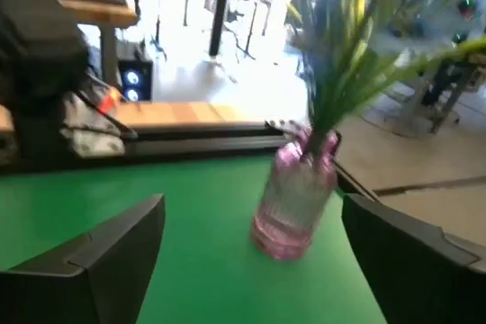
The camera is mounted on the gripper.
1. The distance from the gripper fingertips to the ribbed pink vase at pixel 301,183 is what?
about 0.143 metres
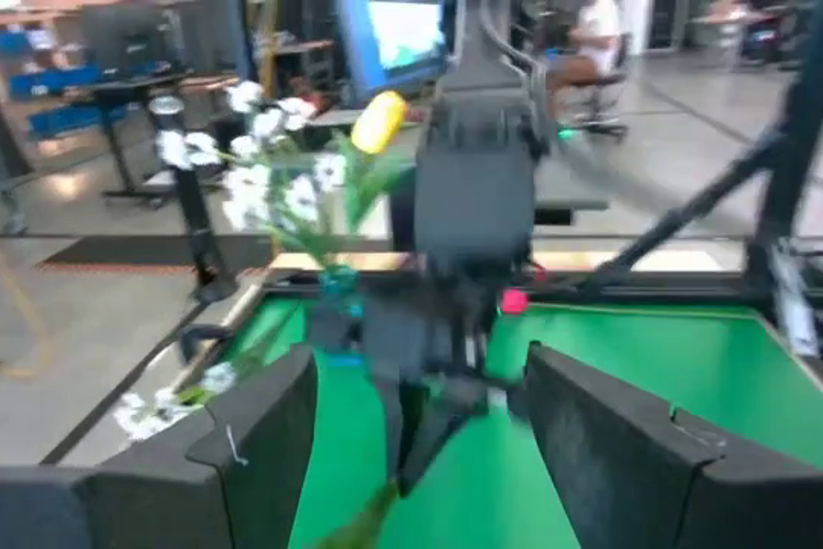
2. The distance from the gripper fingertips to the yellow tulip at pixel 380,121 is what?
about 0.408 metres
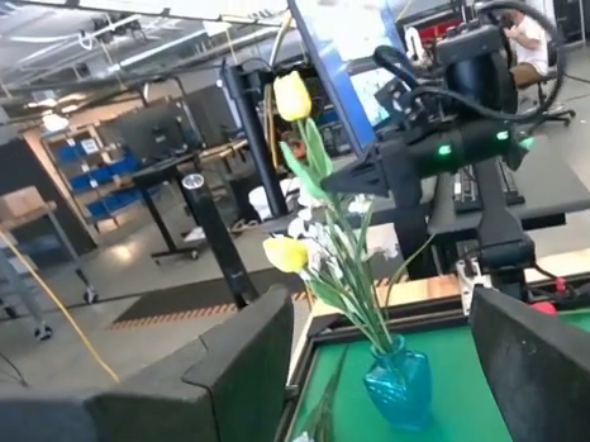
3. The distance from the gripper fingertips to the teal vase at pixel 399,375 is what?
about 0.426 metres
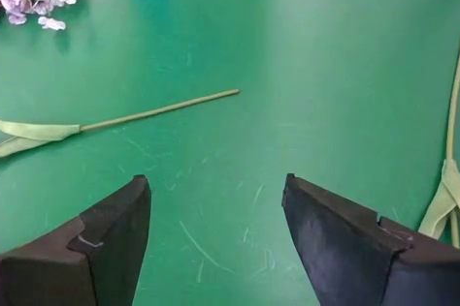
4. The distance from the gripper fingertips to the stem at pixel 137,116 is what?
about 0.255 metres
